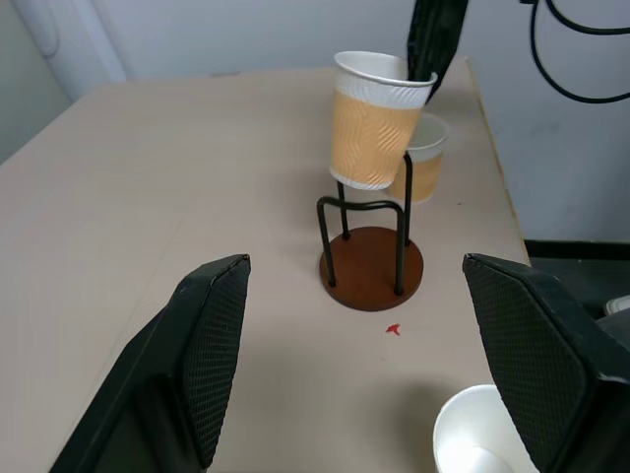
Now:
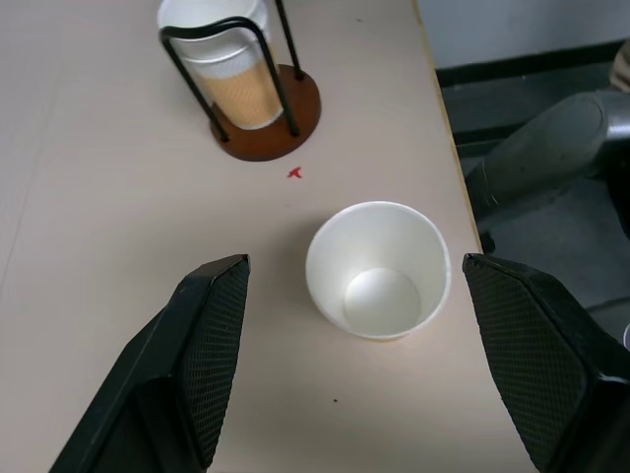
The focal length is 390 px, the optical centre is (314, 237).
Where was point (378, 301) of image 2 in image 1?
out of view
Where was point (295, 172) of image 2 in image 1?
[394, 329]
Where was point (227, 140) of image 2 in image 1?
[334, 285]
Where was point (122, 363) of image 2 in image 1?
on the gripper
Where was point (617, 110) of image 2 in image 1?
out of view
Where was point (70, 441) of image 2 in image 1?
on the gripper
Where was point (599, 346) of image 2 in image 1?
on the gripper
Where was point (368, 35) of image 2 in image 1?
[468, 218]
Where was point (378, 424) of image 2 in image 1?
out of view
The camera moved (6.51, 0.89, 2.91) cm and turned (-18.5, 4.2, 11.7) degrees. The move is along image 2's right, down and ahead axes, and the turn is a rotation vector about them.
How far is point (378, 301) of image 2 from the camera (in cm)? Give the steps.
Match in image 1: out of view, so can't triangulate
Depth by eye ≈ 26.8 cm
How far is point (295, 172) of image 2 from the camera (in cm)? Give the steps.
Match in image 1: (394, 329)
Lens distortion: small
Without the rotation = (394, 329) rotated by (18.5, -4.2, -11.7) degrees = (367, 187)
Disparity in x = 367 − 295 = 72 px
Pixels from centre = 367 − 314 = 53 px
Depth = (focal length × move right − pixels from centre × move ahead) ÷ disparity = (390 × 6.51 − 53 × 2.91) ÷ 72 = (2538.9 − 154.23) ÷ 72 = 2384.67 ÷ 72 = 33.1 cm
